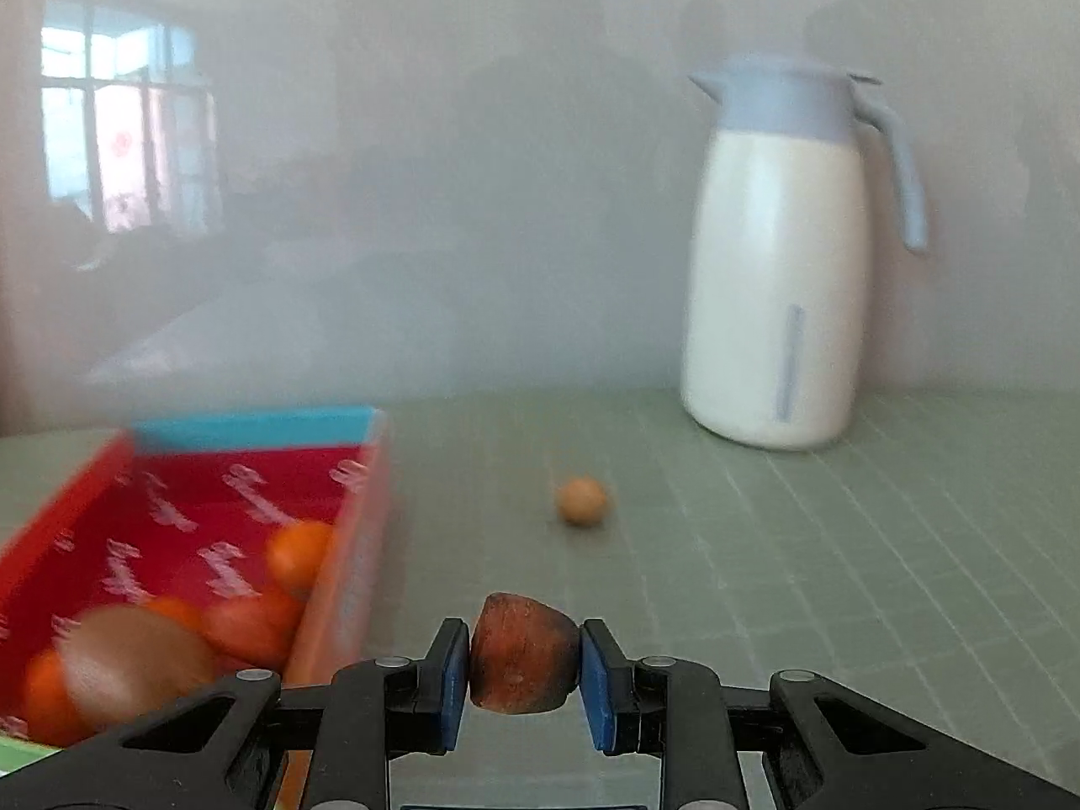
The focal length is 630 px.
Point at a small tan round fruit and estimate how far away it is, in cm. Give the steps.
Pixel: (583, 500)
Edges: (556, 501), (608, 501)
Size in the image = 608 - 556 = 52 px
Real size ≈ 2.7 cm
Distance from the camera = focal length · real size / size in the image = 630 · 2.7 / 52 = 32.7 cm
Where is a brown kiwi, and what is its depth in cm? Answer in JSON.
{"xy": [129, 659], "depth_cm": 15.6}
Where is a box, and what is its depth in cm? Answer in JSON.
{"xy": [177, 504], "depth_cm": 35.1}
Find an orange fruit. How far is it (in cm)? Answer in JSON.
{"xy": [256, 629], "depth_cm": 18.5}
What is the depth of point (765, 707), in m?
0.090
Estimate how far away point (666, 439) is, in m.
0.426
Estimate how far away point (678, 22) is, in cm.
38.0
